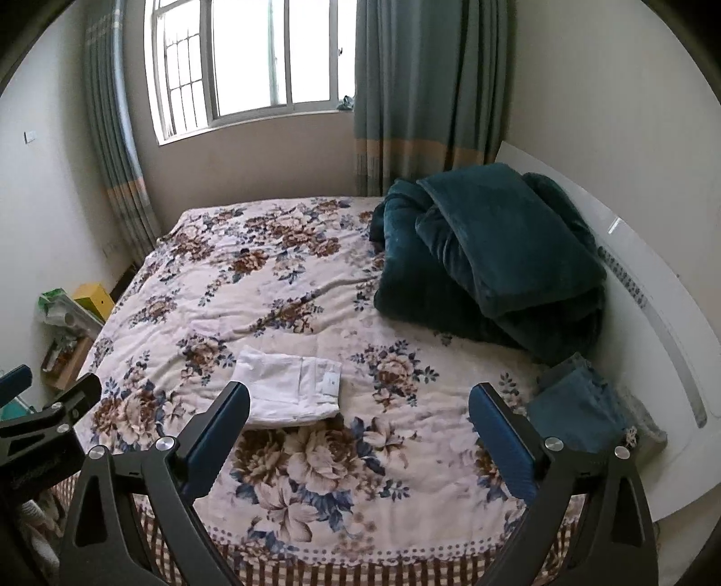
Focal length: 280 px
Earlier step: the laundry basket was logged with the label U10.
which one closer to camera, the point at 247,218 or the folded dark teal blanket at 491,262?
folded dark teal blanket at 491,262

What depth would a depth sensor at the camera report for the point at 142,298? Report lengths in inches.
37.3

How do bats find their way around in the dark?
Many bats use echolocation, listening for the echoes of their own calls.

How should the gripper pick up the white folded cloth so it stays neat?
Gently, keeping the folds together

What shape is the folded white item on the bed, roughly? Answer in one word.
Rectangular

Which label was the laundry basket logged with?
U10

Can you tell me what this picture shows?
A robot's grippers are seen over a bed with a floral cover, holding folded clothes and a heaped dark teal blanket, beside a curtained window.

